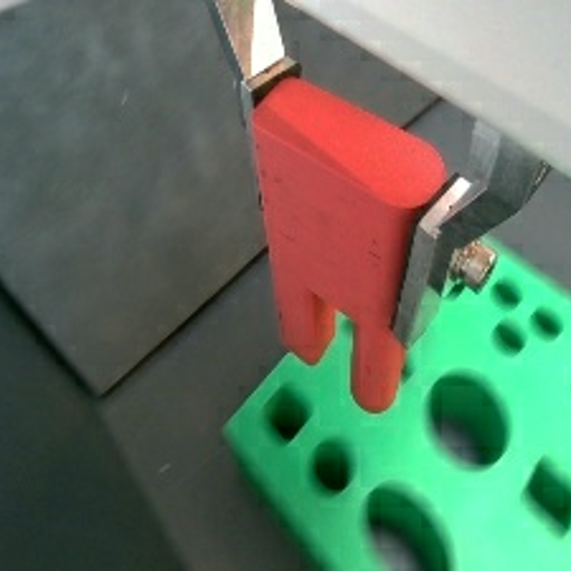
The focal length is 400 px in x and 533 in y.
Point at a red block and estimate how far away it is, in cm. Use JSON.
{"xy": [338, 216], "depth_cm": 12.5}
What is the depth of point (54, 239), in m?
0.28
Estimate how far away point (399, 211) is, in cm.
11.0
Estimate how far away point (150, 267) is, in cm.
32.4
